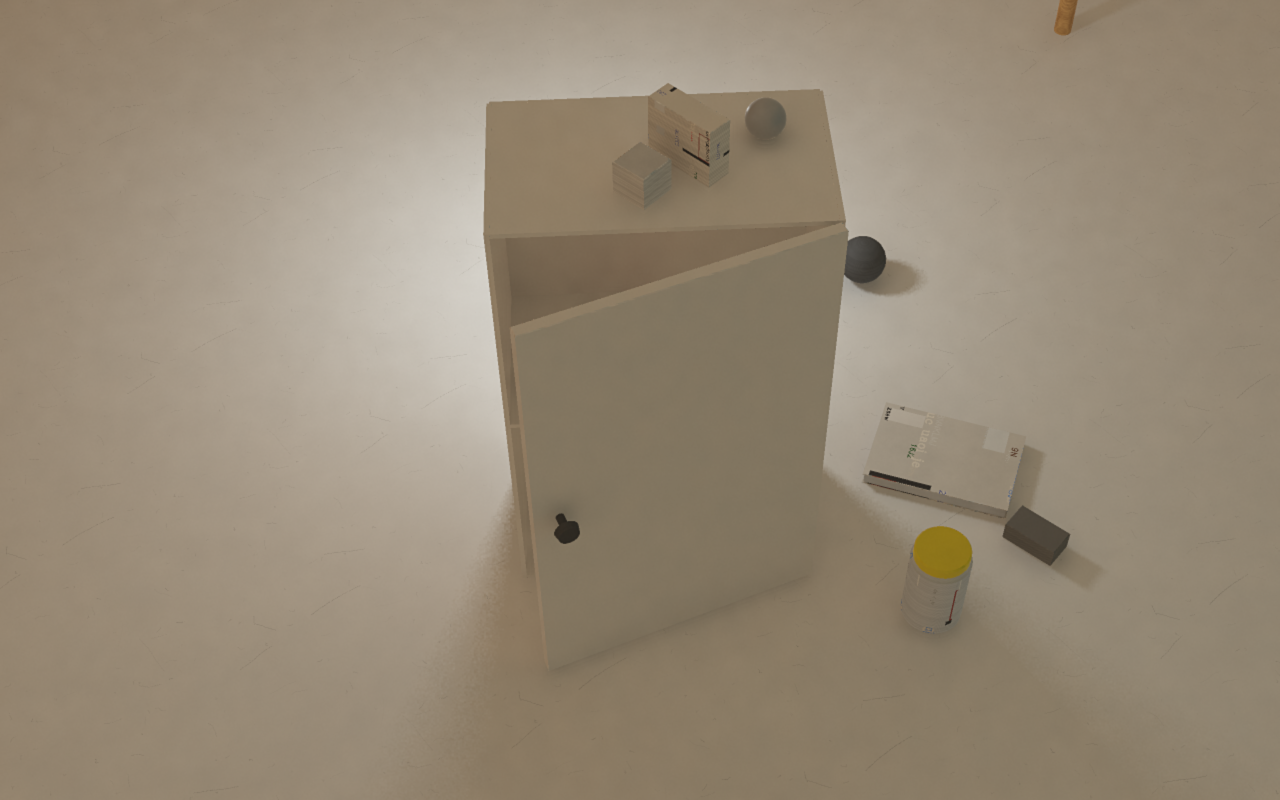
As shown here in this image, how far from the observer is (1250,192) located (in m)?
2.529

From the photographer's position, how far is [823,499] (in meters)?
2.168

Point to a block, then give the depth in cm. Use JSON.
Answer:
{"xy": [1036, 535], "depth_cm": 209.2}

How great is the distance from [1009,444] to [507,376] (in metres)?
0.715

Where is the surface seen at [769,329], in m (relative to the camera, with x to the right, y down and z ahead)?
(0.130, -0.071, 1.711)

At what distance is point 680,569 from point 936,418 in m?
0.466

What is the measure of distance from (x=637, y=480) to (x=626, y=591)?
19.9 centimetres

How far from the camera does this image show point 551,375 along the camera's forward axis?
162.5cm

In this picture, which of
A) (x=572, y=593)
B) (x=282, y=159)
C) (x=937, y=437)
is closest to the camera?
(x=572, y=593)

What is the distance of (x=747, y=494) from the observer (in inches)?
75.12

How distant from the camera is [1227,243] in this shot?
2460mm

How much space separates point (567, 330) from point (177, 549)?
30.98 inches

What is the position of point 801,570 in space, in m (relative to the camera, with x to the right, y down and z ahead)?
(0.197, 0.208, 2.076)

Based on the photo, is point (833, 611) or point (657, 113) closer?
point (657, 113)

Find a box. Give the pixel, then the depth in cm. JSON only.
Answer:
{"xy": [689, 134], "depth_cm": 166.4}

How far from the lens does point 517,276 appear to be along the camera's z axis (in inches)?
77.80

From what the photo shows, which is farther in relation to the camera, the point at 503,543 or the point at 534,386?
the point at 503,543

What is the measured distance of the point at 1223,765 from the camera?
1.916 meters

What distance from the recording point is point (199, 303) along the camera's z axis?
2409 millimetres
